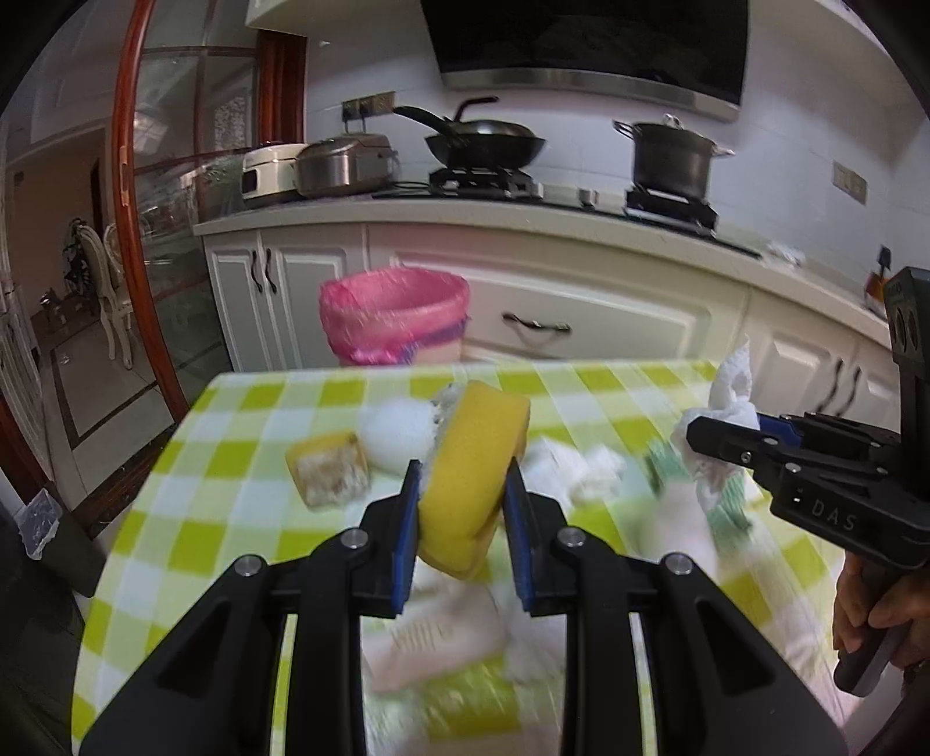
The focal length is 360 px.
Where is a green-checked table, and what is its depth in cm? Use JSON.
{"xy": [233, 454], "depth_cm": 32.9}
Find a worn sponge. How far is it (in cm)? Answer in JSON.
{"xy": [329, 477], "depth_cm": 27.6}
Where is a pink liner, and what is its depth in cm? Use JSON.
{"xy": [396, 314], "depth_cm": 46.8}
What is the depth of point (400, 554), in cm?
7.8
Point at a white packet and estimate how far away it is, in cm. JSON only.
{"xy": [436, 640], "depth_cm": 16.6}
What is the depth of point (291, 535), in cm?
25.6
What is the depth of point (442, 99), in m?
0.956
